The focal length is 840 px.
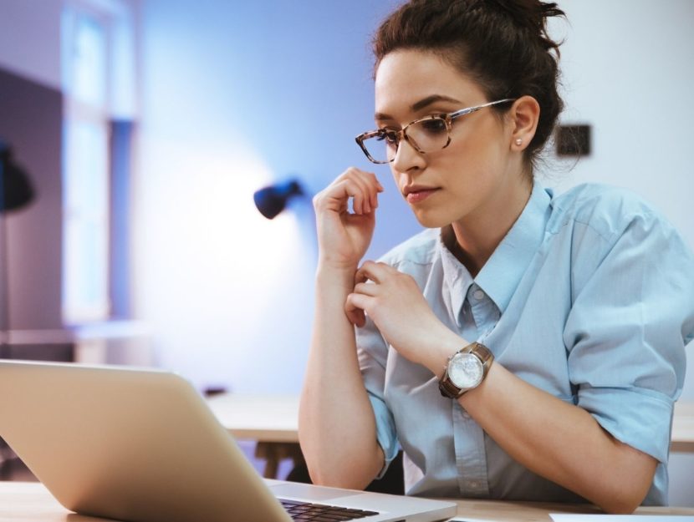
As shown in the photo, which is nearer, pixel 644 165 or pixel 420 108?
pixel 420 108

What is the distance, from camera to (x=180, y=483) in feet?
2.48

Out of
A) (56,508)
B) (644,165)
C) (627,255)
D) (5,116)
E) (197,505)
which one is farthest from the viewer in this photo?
(5,116)

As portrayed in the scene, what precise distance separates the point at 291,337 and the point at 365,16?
146cm

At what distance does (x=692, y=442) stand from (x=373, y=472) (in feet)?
2.45

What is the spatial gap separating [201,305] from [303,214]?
2.35 ft

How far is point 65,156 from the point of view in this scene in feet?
13.6

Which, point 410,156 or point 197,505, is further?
point 410,156

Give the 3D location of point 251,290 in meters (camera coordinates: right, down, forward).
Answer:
(-0.45, 0.14, 3.96)

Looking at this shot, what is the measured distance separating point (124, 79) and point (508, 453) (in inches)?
147

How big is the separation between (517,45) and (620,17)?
1806mm

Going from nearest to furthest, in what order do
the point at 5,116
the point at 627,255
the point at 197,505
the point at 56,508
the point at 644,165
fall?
the point at 197,505 < the point at 56,508 < the point at 627,255 < the point at 644,165 < the point at 5,116

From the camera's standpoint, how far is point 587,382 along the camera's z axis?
43.6 inches

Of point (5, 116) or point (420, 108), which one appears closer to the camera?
point (420, 108)

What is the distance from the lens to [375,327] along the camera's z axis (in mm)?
1392

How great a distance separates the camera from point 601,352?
3.59 feet

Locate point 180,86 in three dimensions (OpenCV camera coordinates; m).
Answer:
(-0.82, -0.86, 4.12)

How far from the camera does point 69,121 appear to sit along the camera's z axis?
164 inches

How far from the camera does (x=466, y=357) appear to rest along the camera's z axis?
1.07 metres

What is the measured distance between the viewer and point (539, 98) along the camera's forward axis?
4.37 ft

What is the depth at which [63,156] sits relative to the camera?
13.5 feet

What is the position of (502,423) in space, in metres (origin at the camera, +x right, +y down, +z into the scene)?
(0.20, 0.21, 1.06)

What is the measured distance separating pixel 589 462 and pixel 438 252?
48 centimetres
